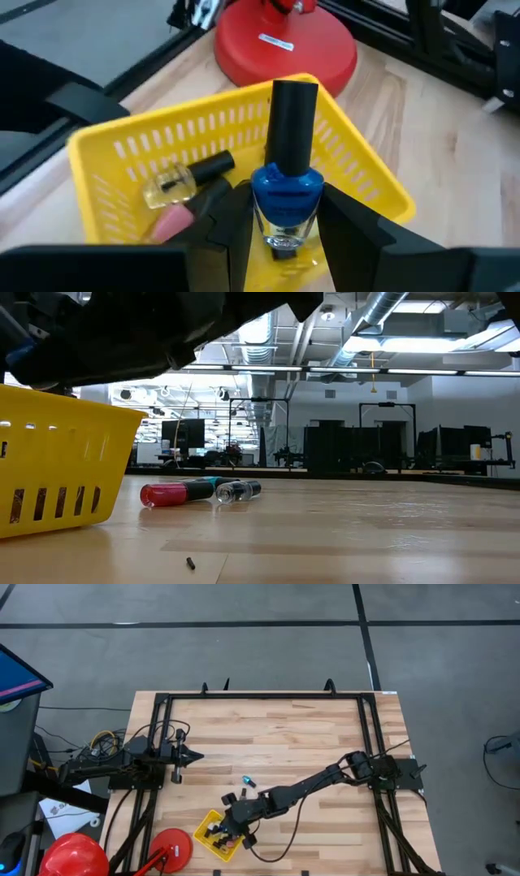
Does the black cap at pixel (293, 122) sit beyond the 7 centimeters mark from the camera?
Yes
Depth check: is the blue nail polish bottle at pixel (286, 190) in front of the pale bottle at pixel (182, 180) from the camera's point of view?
Yes
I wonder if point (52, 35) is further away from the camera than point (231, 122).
Yes
